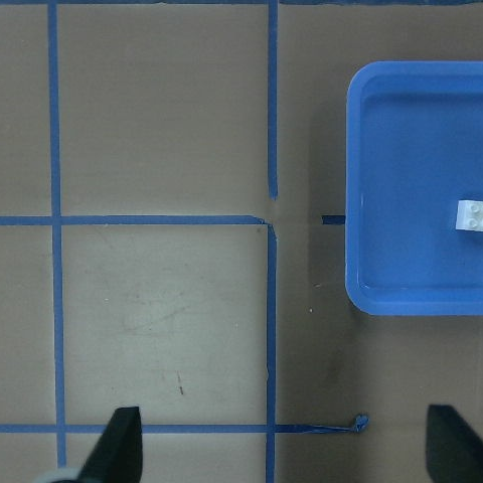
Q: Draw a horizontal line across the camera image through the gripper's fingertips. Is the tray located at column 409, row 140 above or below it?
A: above
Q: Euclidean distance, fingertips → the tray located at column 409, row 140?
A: 42.5 cm
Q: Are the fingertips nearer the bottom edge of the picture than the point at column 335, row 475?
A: no
